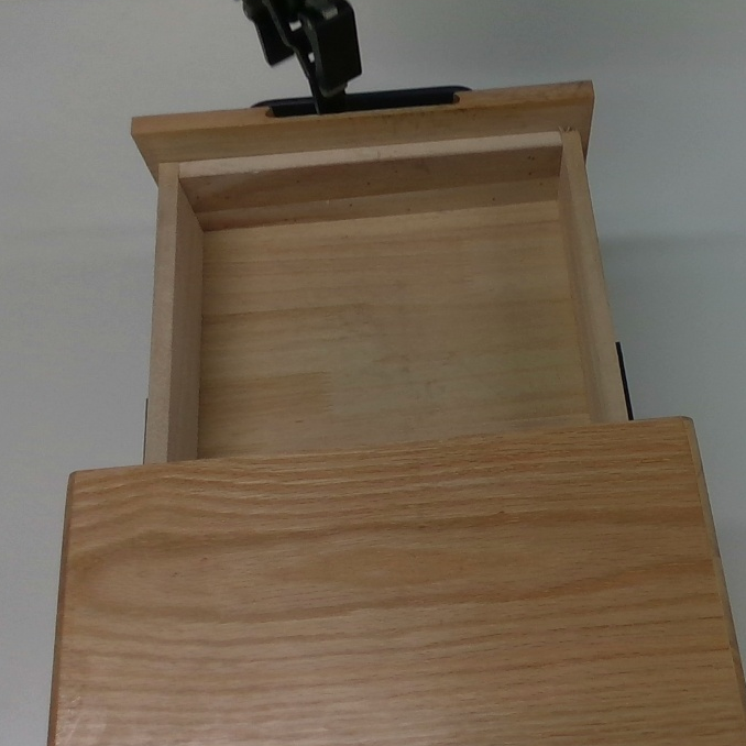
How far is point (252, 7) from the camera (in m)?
0.655
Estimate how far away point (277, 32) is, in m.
0.692
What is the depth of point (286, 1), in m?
0.601
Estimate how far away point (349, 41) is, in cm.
60.7
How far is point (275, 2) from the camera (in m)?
0.607
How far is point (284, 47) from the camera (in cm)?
70.5
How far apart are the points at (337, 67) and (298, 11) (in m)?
0.041
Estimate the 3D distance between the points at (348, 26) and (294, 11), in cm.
3.9
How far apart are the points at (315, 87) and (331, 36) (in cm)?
6.5
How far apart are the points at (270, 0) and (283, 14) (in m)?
0.012
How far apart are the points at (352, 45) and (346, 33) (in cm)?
1.3
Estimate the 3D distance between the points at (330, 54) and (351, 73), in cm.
2.8
